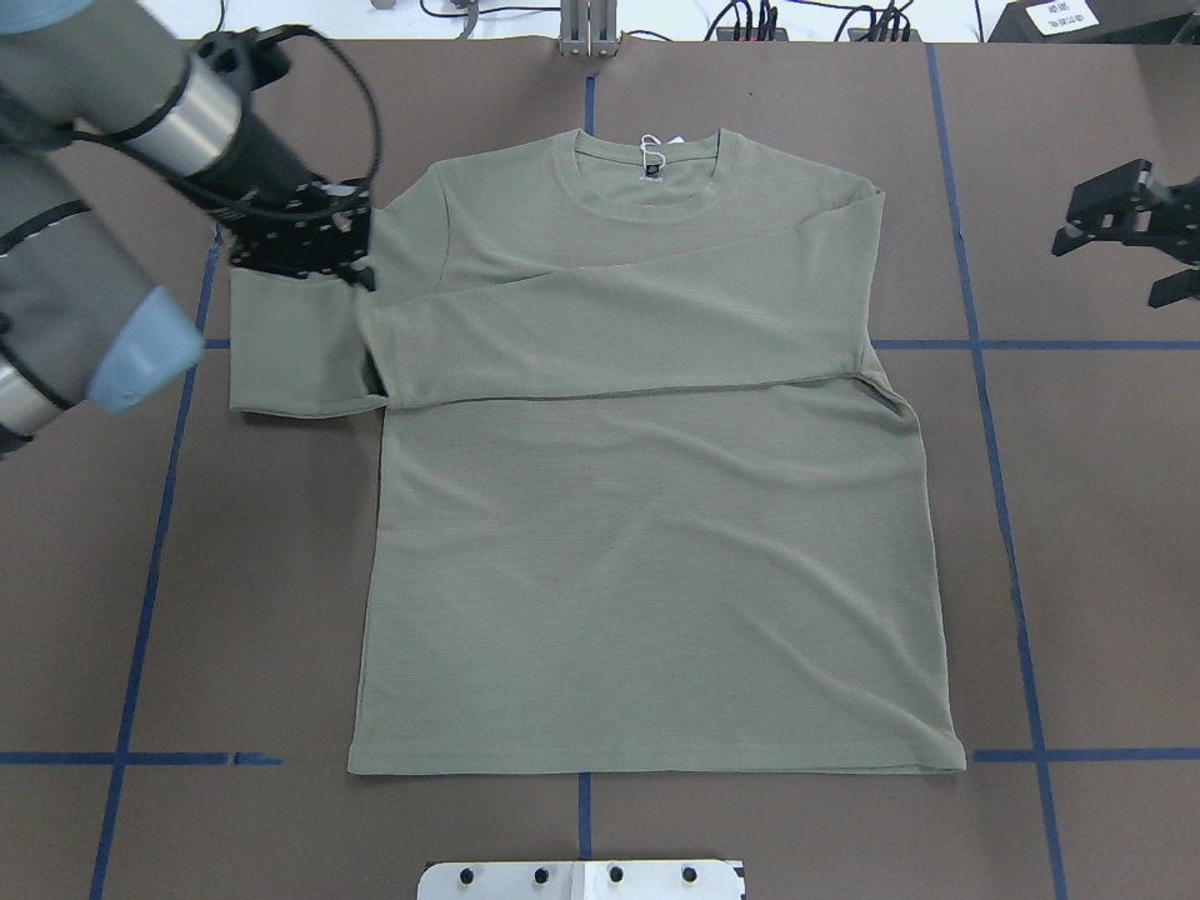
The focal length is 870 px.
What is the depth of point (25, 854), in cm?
72.4
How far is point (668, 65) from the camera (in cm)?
103.2
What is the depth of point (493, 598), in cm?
80.2
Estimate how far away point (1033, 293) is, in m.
0.926
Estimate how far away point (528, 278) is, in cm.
91.8
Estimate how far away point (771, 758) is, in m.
0.756
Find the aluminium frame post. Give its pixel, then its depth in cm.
(589, 28), 99.2 cm
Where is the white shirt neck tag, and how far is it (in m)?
(651, 160), 0.975 m
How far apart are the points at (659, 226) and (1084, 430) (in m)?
0.478
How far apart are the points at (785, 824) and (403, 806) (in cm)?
32.4
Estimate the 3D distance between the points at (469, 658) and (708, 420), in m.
0.321
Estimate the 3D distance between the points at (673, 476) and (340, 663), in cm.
35.1
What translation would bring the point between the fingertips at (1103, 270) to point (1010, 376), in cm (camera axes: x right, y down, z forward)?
2.7, 6.4, 21.6
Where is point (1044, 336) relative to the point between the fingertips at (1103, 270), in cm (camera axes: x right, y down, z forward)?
6.8, 2.2, 22.8
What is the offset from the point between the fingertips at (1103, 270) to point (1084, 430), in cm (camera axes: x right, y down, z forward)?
8.8, 12.0, 19.0
